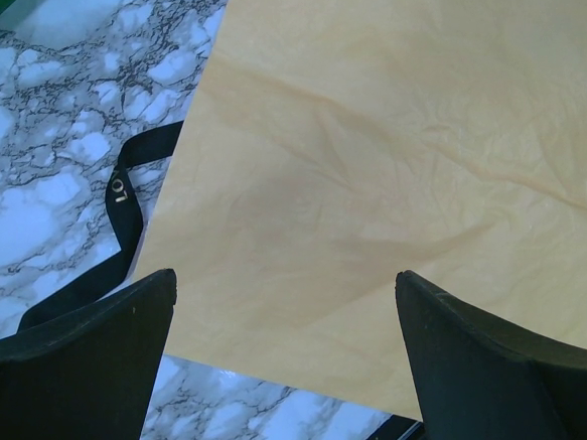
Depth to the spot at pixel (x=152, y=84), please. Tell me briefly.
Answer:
Estimated at 0.323m.
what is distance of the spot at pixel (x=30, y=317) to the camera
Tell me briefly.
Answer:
Approximately 0.318m.
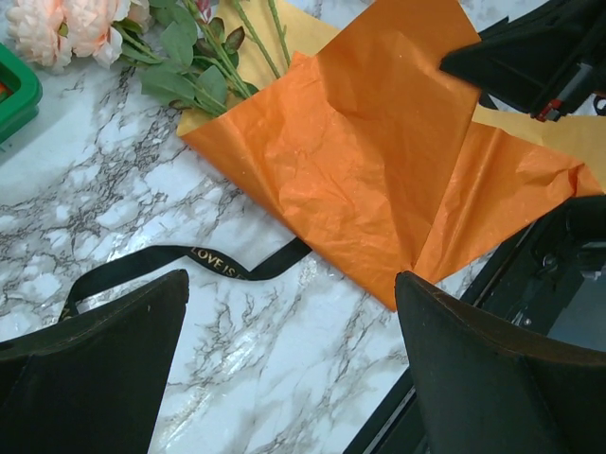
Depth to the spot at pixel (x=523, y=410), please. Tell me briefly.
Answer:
Estimated at 0.063m.
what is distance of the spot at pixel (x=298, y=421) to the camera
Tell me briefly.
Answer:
Approximately 0.416m.
